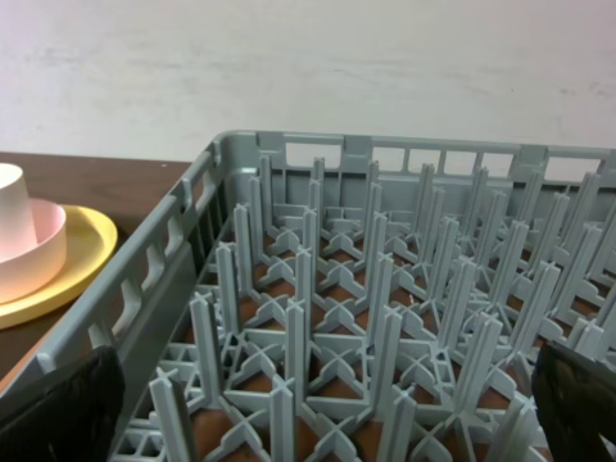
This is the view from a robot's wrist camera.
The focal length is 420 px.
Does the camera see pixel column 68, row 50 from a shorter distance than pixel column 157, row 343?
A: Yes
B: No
B
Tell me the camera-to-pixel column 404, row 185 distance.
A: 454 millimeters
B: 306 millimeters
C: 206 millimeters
A
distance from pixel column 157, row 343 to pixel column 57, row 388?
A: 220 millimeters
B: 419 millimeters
A
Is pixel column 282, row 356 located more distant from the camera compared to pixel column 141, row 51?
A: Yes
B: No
B
